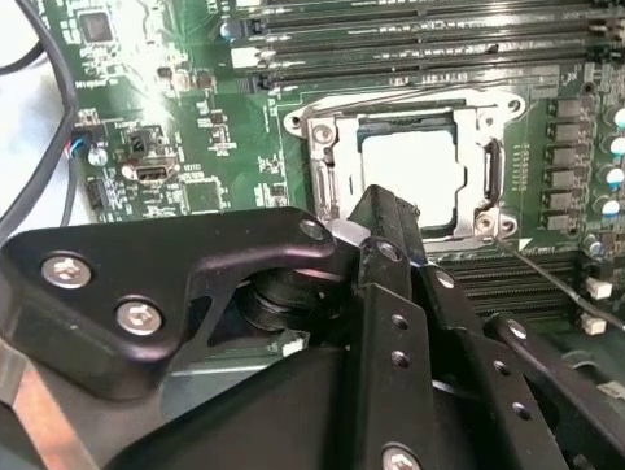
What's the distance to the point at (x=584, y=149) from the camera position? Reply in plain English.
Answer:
The distance from the camera to the point at (x=584, y=149) is 222 millimetres.
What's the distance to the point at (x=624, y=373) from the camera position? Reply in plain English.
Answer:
The distance from the camera to the point at (x=624, y=373) is 232 millimetres.
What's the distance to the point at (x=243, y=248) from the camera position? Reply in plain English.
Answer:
The distance from the camera to the point at (x=243, y=248) is 100 millimetres.
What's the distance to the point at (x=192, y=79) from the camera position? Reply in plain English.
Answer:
The distance from the camera to the point at (x=192, y=79) is 220 millimetres.
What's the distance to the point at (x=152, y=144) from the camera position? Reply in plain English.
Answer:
The distance from the camera to the point at (x=152, y=144) is 229 millimetres.
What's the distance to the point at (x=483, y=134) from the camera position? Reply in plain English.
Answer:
The distance from the camera to the point at (x=483, y=134) is 218 millimetres.
